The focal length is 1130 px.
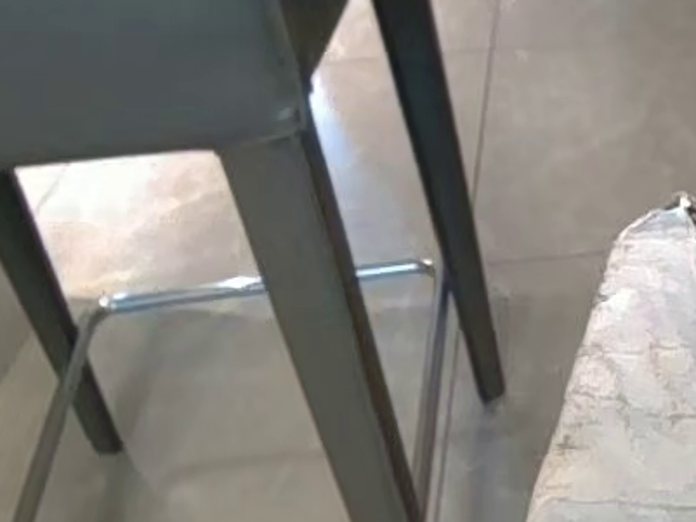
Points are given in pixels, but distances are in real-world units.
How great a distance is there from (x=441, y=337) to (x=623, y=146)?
2.048 feet

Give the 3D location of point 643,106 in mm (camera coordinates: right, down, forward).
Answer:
(437, -231, 1637)

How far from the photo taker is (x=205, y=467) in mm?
1200

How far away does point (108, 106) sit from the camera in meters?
0.541

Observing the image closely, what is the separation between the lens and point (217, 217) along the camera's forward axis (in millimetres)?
1623

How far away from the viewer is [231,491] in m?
1.162

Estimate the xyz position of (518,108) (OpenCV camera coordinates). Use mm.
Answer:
(261, -233, 1716)

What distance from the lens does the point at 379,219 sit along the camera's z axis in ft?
5.027

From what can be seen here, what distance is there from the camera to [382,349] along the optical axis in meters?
1.296

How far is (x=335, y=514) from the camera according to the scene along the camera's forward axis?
110.2 centimetres

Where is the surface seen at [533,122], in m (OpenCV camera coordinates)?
(0.277, -0.206, 1.665)

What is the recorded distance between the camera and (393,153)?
166.9cm

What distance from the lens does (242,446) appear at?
1213 mm

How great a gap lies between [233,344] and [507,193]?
418mm

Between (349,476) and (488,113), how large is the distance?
112.9cm

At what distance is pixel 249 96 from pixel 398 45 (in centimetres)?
42.9
